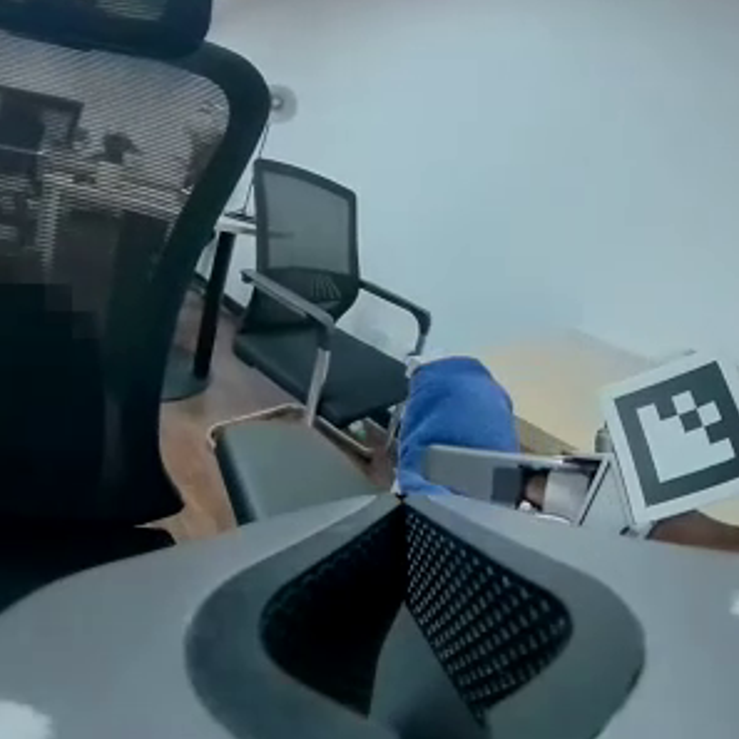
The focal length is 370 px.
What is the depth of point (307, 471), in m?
0.22
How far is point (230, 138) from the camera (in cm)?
36.1
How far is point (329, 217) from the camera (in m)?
1.32
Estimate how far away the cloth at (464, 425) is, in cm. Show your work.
Real size ~ 7.7 cm
Opposite edges: (401, 425), (513, 425)
Apparent size = 513 - 401 = 112 px
Depth = focal length * real size / apparent size = 370 * 7.7 / 112 = 25.4 cm
